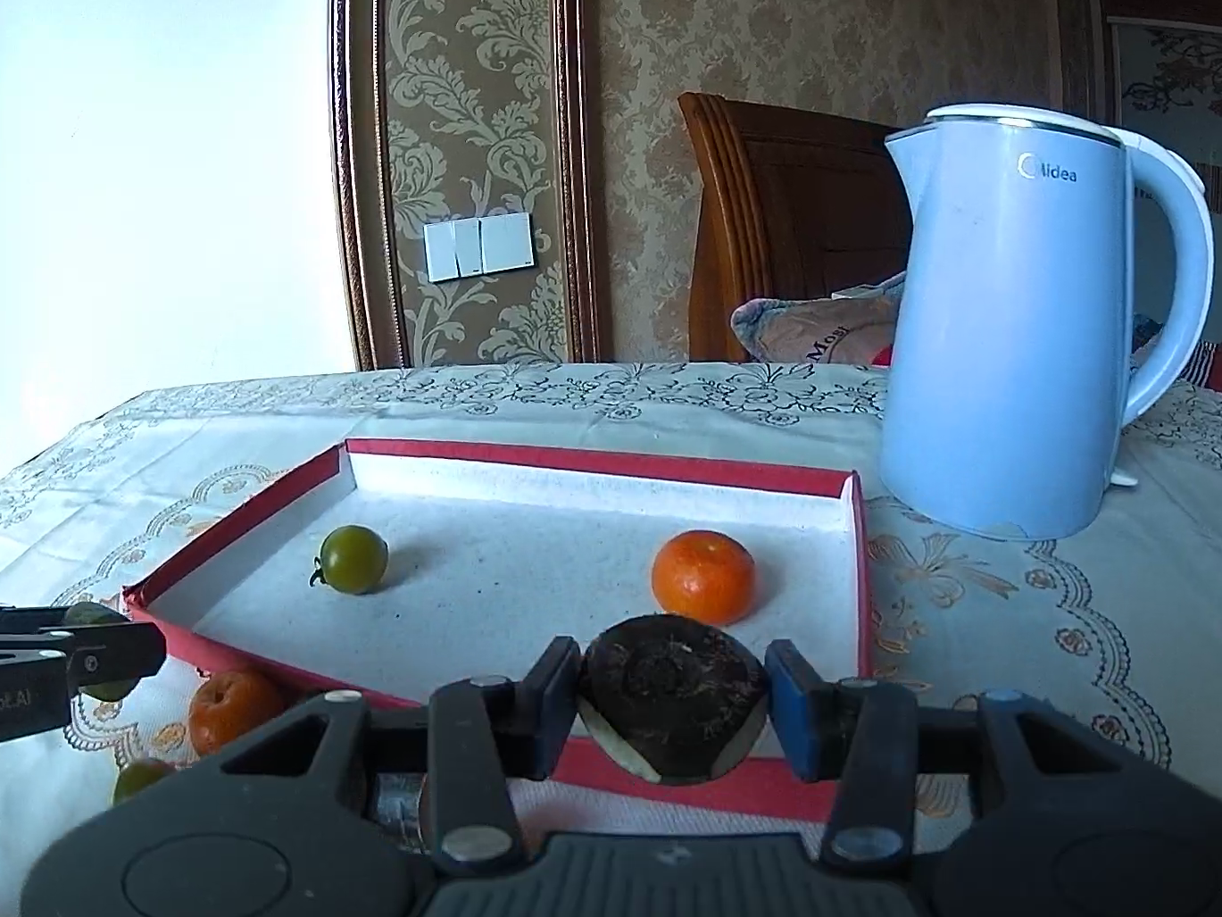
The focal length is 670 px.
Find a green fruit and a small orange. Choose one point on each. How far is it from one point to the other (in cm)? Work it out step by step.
Green fruit: pixel (352, 563), depth ~ 28.8 cm
Small orange: pixel (703, 571), depth ~ 26.6 cm
Difference across the image ~ 16.4 cm
Depth difference = 28.8 - 26.6 = 2.2 cm
Total distance = sqrt(difference across the image**2 + depth difference**2) = sqrt(16.4**2 + 2.2**2) = 16.5 cm
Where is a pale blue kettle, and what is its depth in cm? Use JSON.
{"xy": [1011, 398], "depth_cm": 31.5}
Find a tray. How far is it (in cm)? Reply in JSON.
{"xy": [515, 547], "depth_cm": 33.8}
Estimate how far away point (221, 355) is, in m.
0.83
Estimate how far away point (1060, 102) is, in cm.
195.3
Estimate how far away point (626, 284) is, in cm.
119.2
